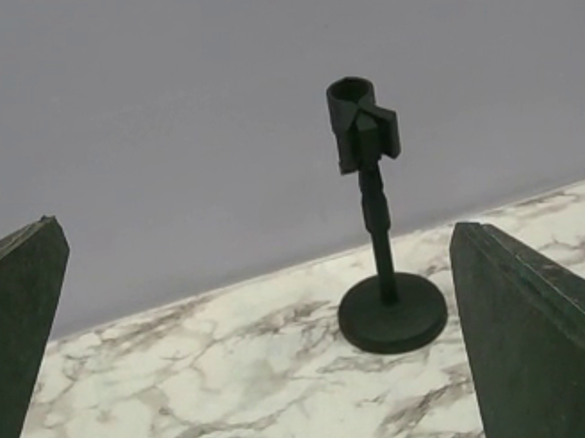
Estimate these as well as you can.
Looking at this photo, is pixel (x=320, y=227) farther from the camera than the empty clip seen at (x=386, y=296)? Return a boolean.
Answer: True
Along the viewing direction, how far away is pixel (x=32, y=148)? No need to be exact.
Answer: It's 690 millimeters away.
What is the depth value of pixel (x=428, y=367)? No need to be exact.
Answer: That's 656 millimeters.
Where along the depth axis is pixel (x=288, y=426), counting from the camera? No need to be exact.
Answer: 629 millimeters from the camera.
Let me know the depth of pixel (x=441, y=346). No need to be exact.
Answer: 674 millimeters, roughly.
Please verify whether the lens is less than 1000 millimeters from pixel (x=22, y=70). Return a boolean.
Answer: True
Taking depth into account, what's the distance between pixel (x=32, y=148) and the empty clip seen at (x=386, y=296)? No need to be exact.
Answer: Close to 381 millimeters.
